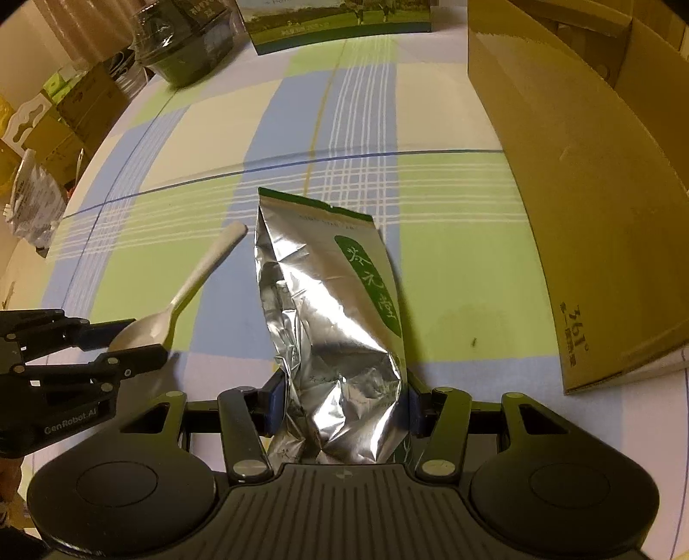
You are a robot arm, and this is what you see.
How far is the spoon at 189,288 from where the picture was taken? 238 mm
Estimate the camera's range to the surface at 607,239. 103 mm
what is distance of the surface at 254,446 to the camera 65 mm
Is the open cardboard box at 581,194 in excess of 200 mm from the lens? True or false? false
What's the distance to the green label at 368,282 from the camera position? 141 mm
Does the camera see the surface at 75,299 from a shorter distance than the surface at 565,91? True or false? false
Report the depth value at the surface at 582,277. 130 mm
